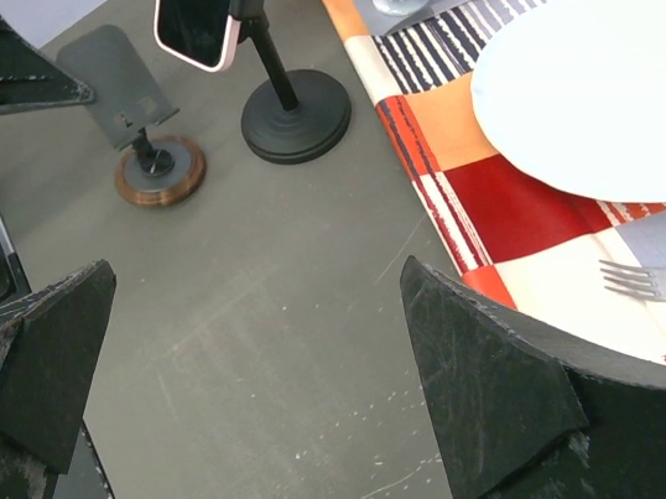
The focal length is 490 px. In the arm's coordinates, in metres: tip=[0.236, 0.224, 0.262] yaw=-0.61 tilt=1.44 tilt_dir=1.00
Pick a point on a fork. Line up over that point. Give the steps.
Fork: at (639, 282)
Going straight down, the gripper lands at: (348, 409)
Error right in the picture: about 0.212 m
Error up in the picture: about 0.072 m
Picture right, in the arm's axes = (cos(yaw), sin(yaw)) = (cos(-0.61), sin(-0.61)) = (0.820, -0.573)
Picture up, in the arm's axes = (-sin(yaw), cos(yaw)) = (0.573, 0.820)
Move = error right * picture right + error up * picture up = 0.212 * (0.820, -0.573) + 0.072 * (0.573, 0.820) = (0.215, -0.062) m
New position = tip + move = (0.236, 0.224) + (0.215, -0.062) = (0.451, 0.162) m
Length of the move = sqrt(0.215^2 + (-0.062)^2) = 0.224 m
Lined up before the move (within 0.02 m)? 0.224 >= 0.02, so no
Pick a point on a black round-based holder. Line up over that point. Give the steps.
Black round-based holder: at (298, 112)
Going straight down, the gripper lands at: (348, 409)
Error right in the picture: about -0.023 m
Error up in the picture: about 0.270 m
Picture right, in the arm's axes = (cos(yaw), sin(yaw)) = (cos(-0.61), sin(-0.61)) = (0.820, -0.573)
Picture up, in the arm's axes = (-sin(yaw), cos(yaw)) = (0.573, 0.820)
Move = error right * picture right + error up * picture up = -0.023 * (0.820, -0.573) + 0.270 * (0.573, 0.820) = (0.136, 0.235) m
New position = tip + move = (0.236, 0.224) + (0.136, 0.235) = (0.372, 0.459) m
Length of the move = sqrt(0.136^2 + 0.235^2) = 0.272 m
Lined up before the move (within 0.02 m)? 0.272 >= 0.02, so no
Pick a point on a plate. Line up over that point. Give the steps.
Plate: at (568, 87)
Going straight down, the gripper lands at: (348, 409)
Error right in the picture: about 0.213 m
Error up in the picture: about 0.243 m
Picture right, in the arm's axes = (cos(yaw), sin(yaw)) = (cos(-0.61), sin(-0.61)) = (0.820, -0.573)
Picture up, in the arm's axes = (-sin(yaw), cos(yaw)) = (0.573, 0.820)
Move = error right * picture right + error up * picture up = 0.213 * (0.820, -0.573) + 0.243 * (0.573, 0.820) = (0.314, 0.077) m
New position = tip + move = (0.236, 0.224) + (0.314, 0.077) = (0.550, 0.301) m
Length of the move = sqrt(0.314^2 + 0.077^2) = 0.323 m
Lined up before the move (within 0.02 m)? 0.323 >= 0.02, so no
